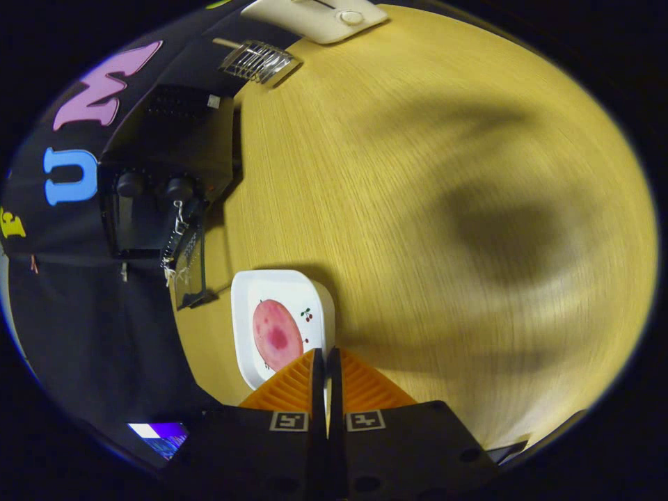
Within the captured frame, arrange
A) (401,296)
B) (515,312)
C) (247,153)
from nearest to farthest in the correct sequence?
(515,312) < (401,296) < (247,153)

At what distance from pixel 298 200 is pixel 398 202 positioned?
10.3 cm

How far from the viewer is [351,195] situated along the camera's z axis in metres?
0.174

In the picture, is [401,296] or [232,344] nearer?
[401,296]

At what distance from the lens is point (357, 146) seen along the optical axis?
17.2 centimetres

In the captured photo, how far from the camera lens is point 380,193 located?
0.158 meters

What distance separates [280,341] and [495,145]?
0.840 ft

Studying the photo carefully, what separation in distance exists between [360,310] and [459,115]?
190 millimetres

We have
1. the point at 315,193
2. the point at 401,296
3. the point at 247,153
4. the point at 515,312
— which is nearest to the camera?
the point at 515,312

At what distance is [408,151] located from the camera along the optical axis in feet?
0.471

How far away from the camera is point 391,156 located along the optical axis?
153 millimetres

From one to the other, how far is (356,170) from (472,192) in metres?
0.094

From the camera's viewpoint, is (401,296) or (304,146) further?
(304,146)

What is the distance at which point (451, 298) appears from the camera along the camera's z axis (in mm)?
123

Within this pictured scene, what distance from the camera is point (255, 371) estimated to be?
22.1 cm

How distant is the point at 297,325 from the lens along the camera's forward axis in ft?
0.576

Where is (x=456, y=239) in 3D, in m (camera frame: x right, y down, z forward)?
(0.076, -0.008, 0.124)

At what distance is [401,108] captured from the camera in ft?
0.475

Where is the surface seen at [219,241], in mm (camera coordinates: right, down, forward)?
(-182, -18, 325)

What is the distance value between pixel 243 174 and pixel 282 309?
0.756ft

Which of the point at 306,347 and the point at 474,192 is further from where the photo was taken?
the point at 306,347

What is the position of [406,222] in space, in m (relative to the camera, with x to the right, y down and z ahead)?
(0.049, -0.022, 0.145)

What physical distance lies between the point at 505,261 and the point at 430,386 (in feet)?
0.365
